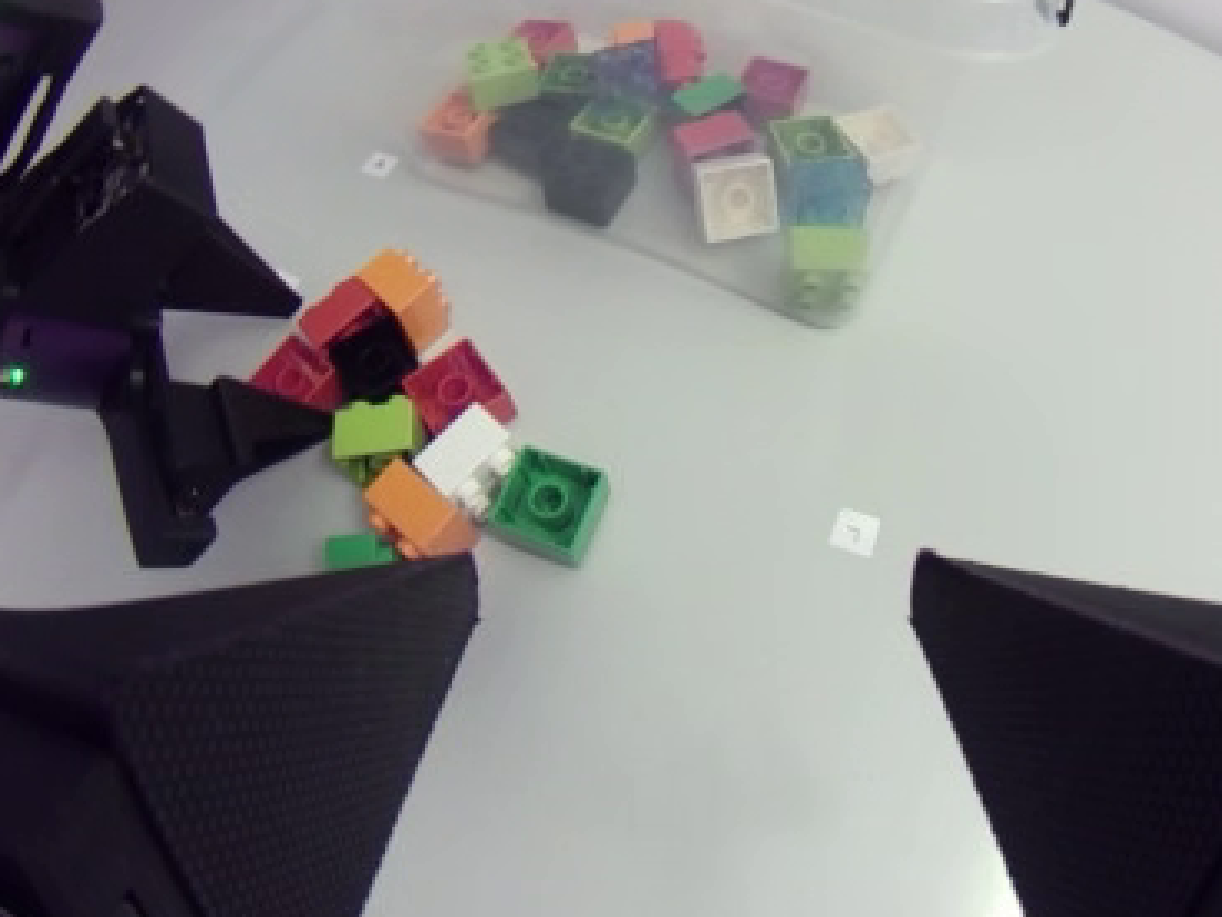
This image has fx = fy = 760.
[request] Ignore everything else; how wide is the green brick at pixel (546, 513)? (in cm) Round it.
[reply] 3
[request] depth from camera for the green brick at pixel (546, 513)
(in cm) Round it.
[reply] 25
